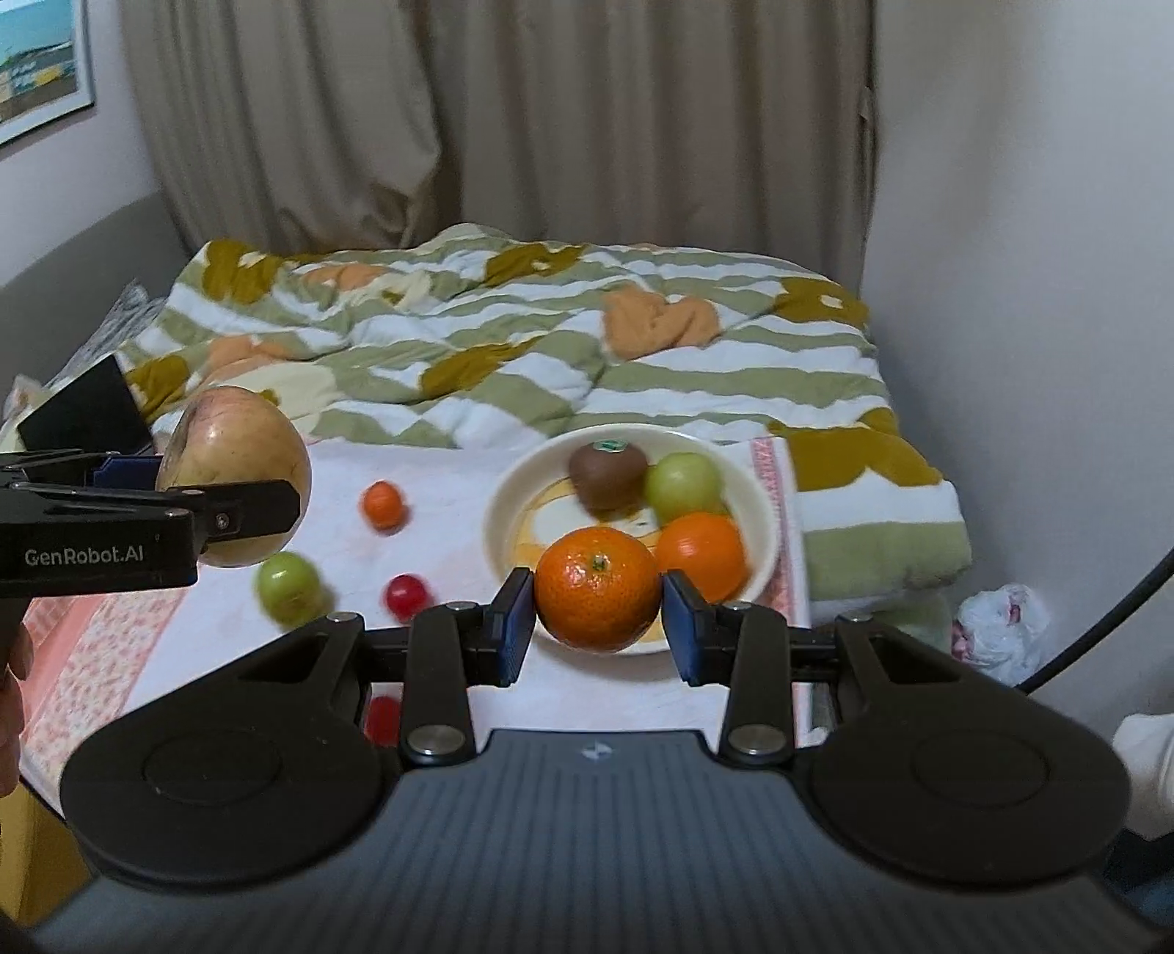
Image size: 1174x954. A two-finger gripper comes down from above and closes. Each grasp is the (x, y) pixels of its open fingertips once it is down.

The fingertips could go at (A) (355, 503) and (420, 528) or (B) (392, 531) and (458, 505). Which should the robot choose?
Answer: A

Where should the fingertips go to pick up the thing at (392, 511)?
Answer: [[356, 529], [418, 500]]

